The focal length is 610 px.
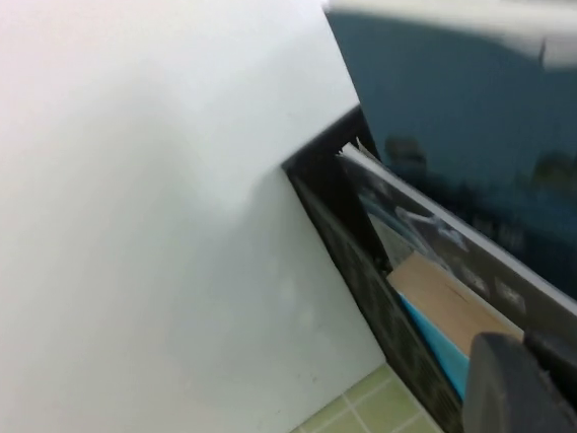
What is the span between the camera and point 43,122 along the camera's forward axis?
0.406m

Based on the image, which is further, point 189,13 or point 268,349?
point 268,349

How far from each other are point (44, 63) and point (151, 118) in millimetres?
77

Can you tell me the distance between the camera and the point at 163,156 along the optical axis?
0.446 meters

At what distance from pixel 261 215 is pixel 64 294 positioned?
162 millimetres

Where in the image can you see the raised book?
[471,122]

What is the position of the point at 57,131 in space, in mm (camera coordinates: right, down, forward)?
(-155, -57, 412)

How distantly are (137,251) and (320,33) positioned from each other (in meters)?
0.214

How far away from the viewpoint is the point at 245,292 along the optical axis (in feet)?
1.702

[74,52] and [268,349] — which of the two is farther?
[268,349]

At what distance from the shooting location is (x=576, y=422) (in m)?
0.080

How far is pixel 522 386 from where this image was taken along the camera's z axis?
0.090 metres

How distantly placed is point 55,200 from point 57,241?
32mm

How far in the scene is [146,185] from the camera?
0.449 m

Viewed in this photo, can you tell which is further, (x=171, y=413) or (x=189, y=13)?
(x=171, y=413)

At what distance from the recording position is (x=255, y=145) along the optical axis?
0.471 meters

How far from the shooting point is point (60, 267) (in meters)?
0.447

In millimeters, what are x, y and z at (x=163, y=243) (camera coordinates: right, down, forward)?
(-97, 21, 472)
